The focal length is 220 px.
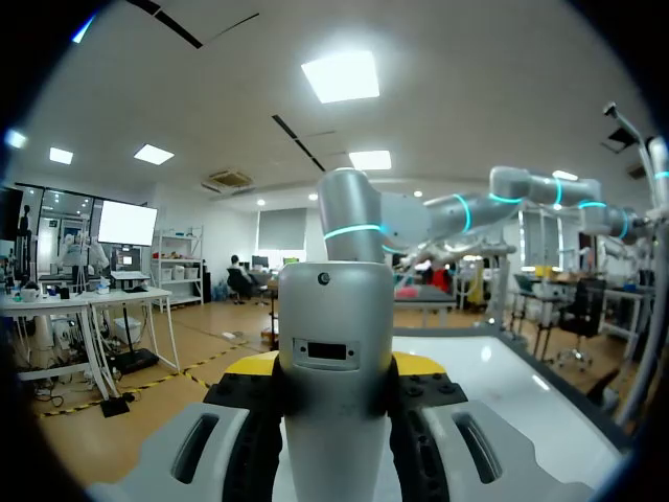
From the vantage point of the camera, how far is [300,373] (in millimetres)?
77

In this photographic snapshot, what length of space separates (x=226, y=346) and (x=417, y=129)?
3.489 m

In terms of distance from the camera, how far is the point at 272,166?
3.459 meters

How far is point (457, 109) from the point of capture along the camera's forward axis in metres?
1.737

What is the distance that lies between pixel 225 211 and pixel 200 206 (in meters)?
0.754

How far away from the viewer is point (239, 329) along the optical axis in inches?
112.71

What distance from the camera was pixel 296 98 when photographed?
1.804 metres

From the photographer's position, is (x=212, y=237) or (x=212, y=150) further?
(x=212, y=237)

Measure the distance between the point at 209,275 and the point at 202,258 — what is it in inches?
18.84

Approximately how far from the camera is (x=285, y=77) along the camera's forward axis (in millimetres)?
1472

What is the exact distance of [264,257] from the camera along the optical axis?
5.495 metres

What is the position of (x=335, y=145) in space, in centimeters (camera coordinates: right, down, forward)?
(-6.7, -159.3, 284.7)

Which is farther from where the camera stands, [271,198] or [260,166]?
[271,198]

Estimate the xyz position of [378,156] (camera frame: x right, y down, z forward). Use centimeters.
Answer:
(59.5, -155.4, 307.9)

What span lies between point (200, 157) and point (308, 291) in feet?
12.535

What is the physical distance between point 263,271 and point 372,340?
5.484 m

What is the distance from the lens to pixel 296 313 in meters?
0.081

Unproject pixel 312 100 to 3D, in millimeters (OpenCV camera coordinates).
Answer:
(-286, -1628, 1854)

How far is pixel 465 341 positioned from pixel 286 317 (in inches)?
29.48

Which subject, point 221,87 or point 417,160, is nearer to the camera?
point 221,87

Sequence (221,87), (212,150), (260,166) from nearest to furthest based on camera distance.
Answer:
(221,87) → (212,150) → (260,166)

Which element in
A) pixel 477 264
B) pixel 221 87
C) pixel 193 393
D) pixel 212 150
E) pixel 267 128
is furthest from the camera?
pixel 477 264

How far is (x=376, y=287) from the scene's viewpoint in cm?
8.2
